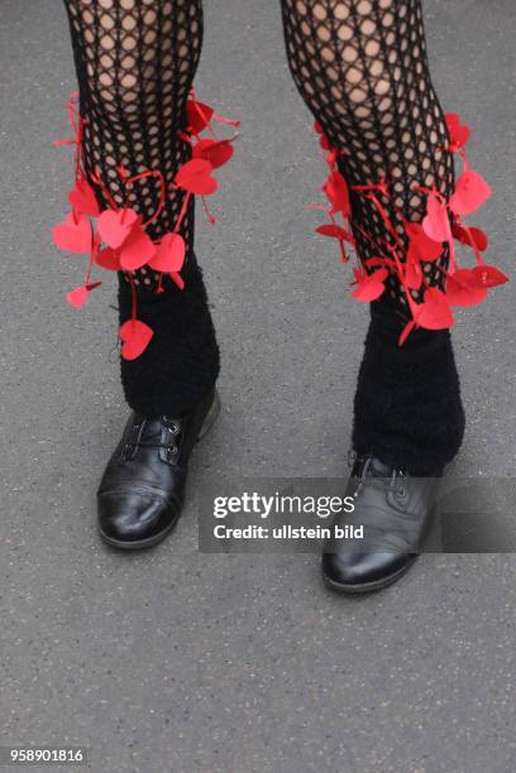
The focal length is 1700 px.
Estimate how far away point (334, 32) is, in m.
1.61
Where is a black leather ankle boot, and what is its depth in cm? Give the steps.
Pixel: (151, 475)
Edges: (111, 545), (211, 389)
Size in pixels = √((211 - 111)² + (545 - 389)²) = 185 px
Real size ≈ 21.5 cm
Distance from the camera = focal length × real size / size in pixels = 1700 × 21.5 / 185 = 197.6 cm
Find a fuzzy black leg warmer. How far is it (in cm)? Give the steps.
Pixel: (407, 398)
Edges: (391, 311), (420, 475)
Size in pixels = √((420 - 391)² + (475 - 311)²) = 167 px
Real size ≈ 18.6 cm
Distance from the camera = focal length × real size / size in pixels = 1700 × 18.6 / 167 = 189.3 cm
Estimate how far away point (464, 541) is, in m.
1.94
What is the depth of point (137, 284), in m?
1.89
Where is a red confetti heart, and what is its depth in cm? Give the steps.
Pixel: (137, 250)
Edges: (128, 270), (144, 231)
Size in pixels = √((144 - 128)² + (270 - 231)²) = 42 px
Real size ≈ 4.5 cm
Distance from the camera = focal length × real size / size in pixels = 1700 × 4.5 / 42 = 182.1 cm
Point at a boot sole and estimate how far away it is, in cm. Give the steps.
Pixel: (171, 526)
Edges: (130, 550), (219, 397)
Size in pixels = √((219 - 130)² + (550 - 397)²) = 177 px
Real size ≈ 21.8 cm
Distance from the camera = focal length × real size / size in pixels = 1700 × 21.8 / 177 = 209.4 cm
